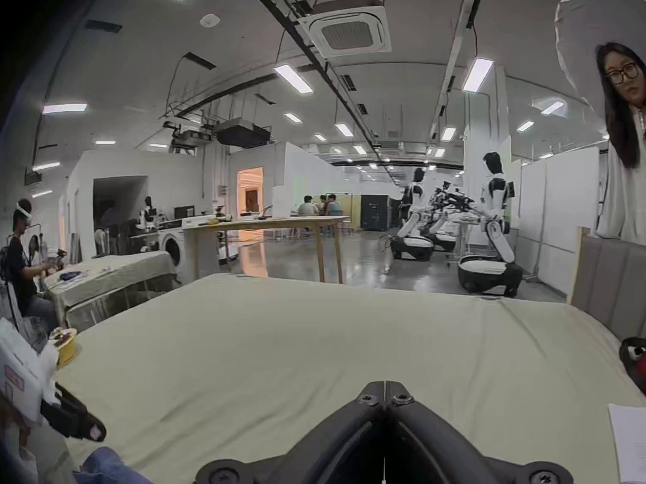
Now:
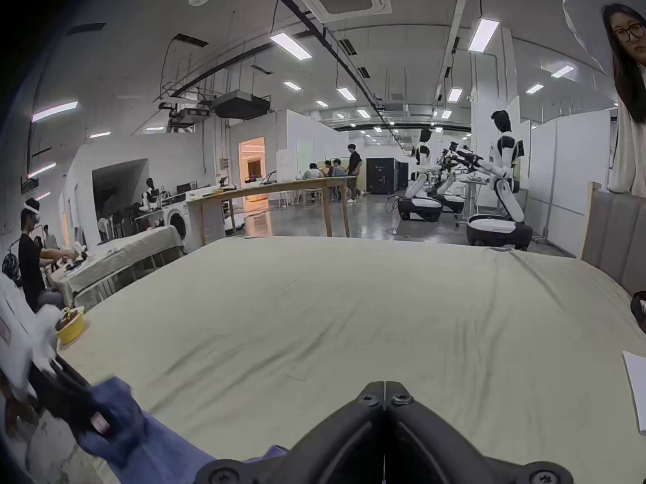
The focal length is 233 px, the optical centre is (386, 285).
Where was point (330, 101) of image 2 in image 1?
[328, 136]
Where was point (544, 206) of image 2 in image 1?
[534, 244]
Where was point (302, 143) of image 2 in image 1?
[298, 177]
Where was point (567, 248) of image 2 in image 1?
[557, 286]
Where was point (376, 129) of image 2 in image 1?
[372, 165]
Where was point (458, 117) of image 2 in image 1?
[451, 156]
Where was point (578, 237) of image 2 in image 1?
[568, 276]
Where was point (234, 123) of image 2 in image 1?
[234, 151]
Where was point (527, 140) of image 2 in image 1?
[517, 179]
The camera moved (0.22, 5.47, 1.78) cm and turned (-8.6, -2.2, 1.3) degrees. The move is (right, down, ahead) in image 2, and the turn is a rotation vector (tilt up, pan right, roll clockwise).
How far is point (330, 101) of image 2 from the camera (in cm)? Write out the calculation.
Match in image 1: (328, 136)
Lens distortion: too large to triangulate
Depth by eye: about 618.3 cm
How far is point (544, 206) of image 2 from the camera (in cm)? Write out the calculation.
Match in image 1: (534, 244)
Lens distortion: too large to triangulate
Depth by eye: about 273.5 cm
